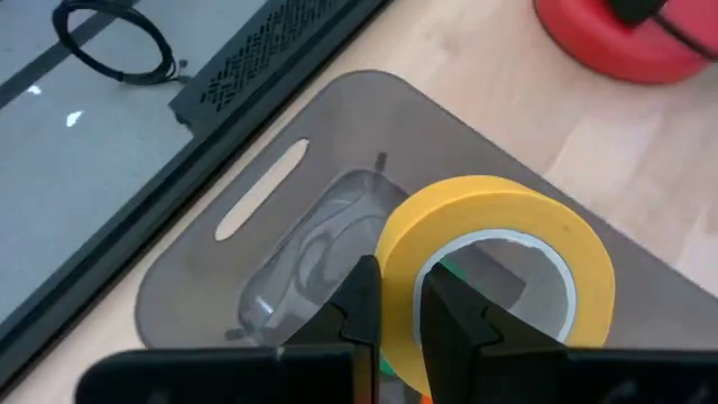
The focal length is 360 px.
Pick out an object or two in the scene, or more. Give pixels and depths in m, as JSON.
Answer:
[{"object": "yellow tape roll", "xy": [506, 213], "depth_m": 0.092}]

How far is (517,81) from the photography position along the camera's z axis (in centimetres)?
24.8

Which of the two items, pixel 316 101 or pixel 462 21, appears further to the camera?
pixel 462 21

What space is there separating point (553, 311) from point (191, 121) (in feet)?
0.696

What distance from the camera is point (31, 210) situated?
0.207 metres

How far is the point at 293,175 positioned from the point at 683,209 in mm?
244

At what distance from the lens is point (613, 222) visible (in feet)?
0.725

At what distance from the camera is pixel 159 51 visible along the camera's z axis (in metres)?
0.243

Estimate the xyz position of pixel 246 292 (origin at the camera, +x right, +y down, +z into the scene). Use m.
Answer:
(-0.063, 0.047, 0.198)

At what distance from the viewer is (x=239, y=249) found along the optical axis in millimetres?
205

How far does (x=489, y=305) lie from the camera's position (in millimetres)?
73

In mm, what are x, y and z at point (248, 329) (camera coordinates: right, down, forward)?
(-61, 66, 193)

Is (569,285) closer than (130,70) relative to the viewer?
Yes

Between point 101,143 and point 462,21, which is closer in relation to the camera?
point 101,143

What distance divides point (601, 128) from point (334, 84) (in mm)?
180

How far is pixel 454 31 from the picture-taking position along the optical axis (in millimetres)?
257

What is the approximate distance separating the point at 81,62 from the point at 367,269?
26.2 centimetres

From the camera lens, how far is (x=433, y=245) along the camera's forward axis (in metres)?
0.094
